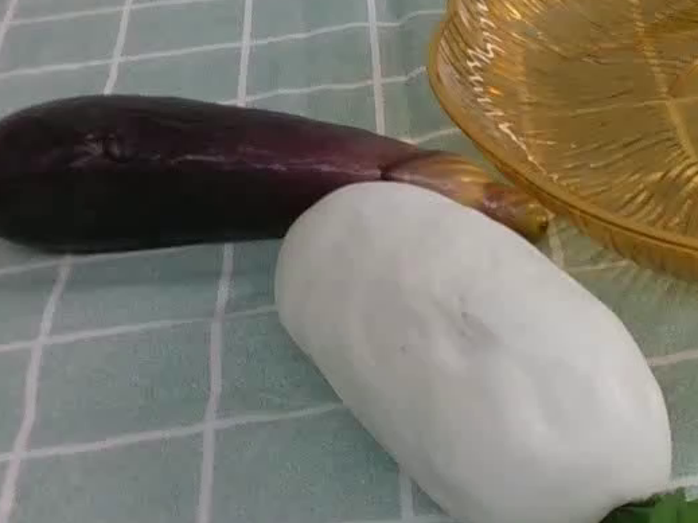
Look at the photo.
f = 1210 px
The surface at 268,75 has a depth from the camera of 0.44 metres.
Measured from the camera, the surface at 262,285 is 0.35 metres away.
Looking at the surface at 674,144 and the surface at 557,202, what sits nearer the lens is the surface at 557,202.
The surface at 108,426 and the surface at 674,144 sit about 0.19 metres from each other.
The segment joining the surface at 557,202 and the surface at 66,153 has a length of 0.14 metres.
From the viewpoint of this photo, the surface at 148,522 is 0.29 metres away.
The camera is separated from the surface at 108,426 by 0.32 metres.
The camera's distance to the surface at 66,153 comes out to 0.35 metres.
